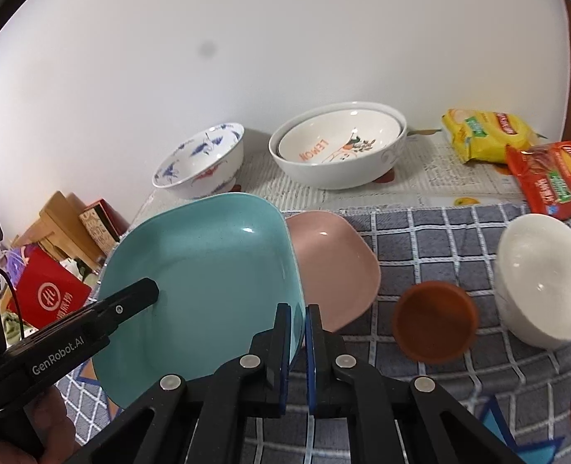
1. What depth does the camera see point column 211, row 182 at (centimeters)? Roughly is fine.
Approximately 37 cm.
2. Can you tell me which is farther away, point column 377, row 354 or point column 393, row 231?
Point column 393, row 231.
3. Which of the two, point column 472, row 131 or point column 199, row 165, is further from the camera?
Point column 199, row 165.
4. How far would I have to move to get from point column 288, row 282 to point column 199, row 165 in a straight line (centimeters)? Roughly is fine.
Approximately 41 cm.
